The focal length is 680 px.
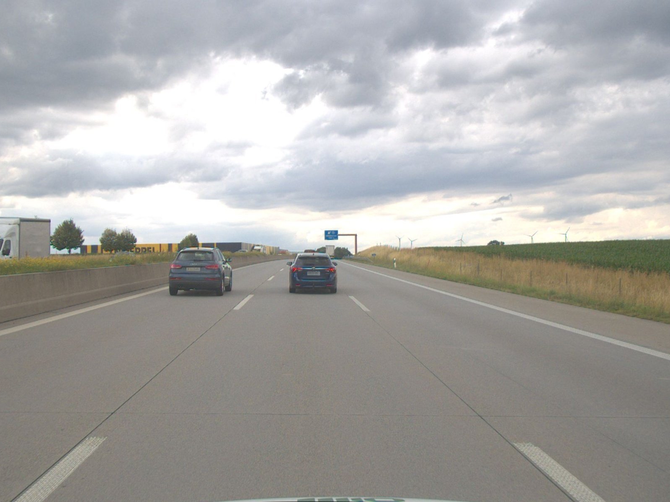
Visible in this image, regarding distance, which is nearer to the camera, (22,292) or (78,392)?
(78,392)

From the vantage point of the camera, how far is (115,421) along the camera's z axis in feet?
19.7

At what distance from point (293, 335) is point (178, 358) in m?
3.08

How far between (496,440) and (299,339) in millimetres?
6509

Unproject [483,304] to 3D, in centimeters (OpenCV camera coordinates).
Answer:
(434, 150, 1991)

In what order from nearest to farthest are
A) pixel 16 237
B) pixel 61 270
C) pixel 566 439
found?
pixel 566 439 → pixel 61 270 → pixel 16 237

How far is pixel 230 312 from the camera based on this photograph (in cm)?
1671

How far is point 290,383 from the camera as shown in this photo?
788 cm

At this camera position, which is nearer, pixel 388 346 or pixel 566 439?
pixel 566 439

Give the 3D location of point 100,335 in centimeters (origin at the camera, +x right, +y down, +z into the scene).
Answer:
(-420, 144, 1198)

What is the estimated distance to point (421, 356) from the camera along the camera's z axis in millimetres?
10010

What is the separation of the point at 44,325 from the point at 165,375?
6405 mm

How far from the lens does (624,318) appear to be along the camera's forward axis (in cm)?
1642

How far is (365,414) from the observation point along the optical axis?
6375 millimetres

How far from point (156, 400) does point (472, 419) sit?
312cm

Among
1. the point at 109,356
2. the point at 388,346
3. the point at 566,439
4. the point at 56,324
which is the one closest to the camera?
the point at 566,439

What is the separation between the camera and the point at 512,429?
593cm

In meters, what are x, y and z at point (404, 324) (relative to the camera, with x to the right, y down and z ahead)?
(1.46, 1.48, 14.34)

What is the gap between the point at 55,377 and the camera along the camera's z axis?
7978mm

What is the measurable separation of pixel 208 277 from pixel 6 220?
75.5ft

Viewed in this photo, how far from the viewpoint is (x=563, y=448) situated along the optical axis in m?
5.39

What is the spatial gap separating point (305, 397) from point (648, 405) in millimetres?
3512

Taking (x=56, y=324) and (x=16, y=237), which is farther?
(x=16, y=237)
